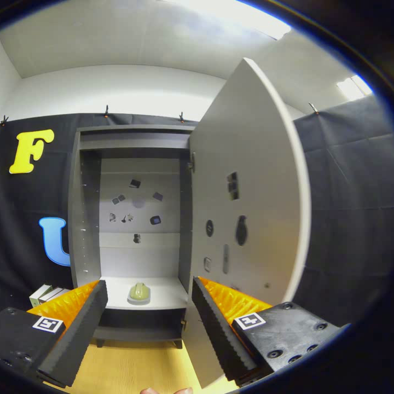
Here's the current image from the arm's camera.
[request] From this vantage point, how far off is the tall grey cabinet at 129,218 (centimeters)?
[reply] Roughly 69.8 cm
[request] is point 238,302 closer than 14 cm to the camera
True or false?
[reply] True
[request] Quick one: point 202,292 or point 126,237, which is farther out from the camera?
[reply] Point 126,237
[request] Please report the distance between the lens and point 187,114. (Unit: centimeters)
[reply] Roughly 138.3 cm
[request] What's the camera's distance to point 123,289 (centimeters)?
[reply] Roughly 53.8 cm
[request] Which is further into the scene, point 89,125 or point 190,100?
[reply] Point 190,100
